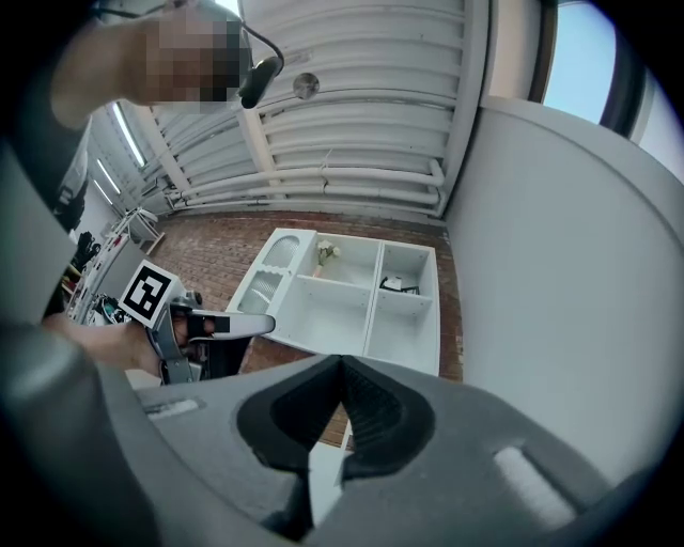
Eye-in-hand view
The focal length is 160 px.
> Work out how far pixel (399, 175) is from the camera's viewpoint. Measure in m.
about 1.113 m
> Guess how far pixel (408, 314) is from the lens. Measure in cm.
about 86.4 cm
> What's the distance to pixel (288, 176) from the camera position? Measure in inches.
about 53.3 in
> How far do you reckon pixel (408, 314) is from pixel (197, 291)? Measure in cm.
about 180.3 cm
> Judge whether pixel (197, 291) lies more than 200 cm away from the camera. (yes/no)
no
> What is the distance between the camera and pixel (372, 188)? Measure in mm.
about 1285 mm
